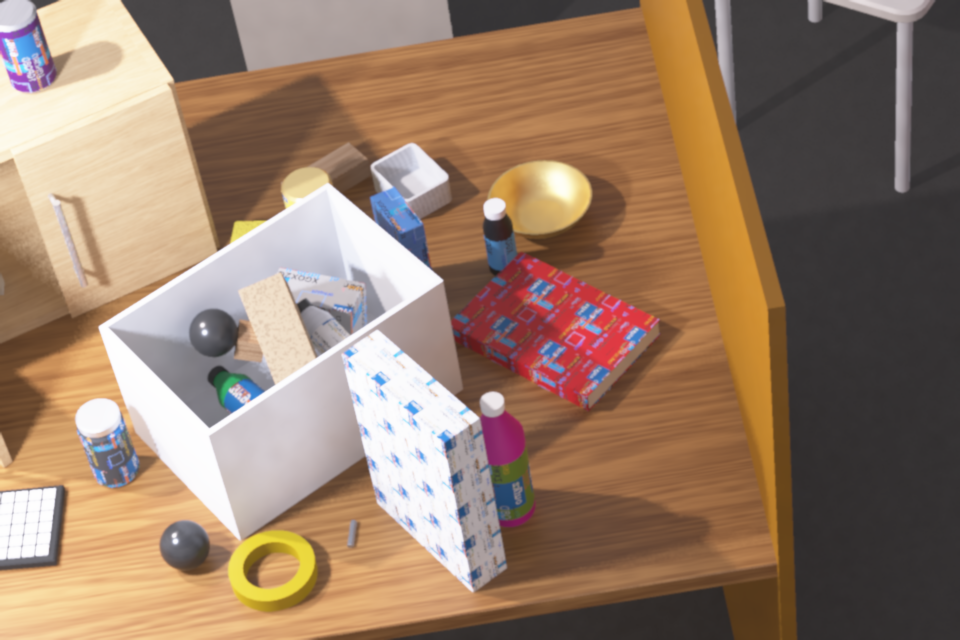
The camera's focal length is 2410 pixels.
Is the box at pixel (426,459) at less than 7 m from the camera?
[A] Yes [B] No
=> A
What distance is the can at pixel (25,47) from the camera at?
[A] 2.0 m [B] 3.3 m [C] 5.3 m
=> B
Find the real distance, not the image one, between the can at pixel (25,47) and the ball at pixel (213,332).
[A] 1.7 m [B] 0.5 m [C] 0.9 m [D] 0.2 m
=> B
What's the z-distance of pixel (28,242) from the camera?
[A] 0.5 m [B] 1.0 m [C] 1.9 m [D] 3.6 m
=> D
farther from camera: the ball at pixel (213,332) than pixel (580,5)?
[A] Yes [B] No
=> B
